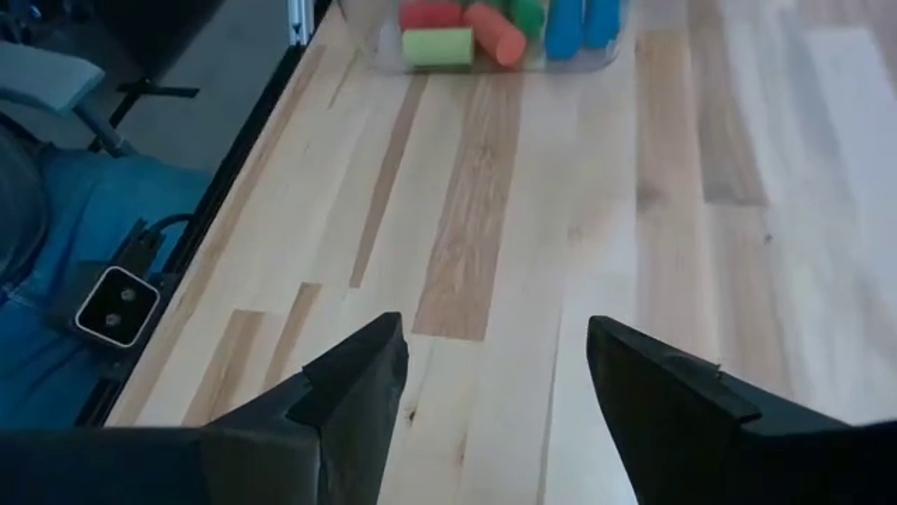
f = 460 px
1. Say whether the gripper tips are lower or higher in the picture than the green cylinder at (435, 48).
lower
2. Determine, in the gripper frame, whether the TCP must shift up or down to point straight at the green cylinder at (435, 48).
up
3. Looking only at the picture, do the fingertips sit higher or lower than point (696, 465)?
higher
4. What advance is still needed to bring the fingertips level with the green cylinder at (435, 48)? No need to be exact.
approx. 33cm
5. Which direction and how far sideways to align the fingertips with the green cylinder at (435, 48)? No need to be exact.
3cm left
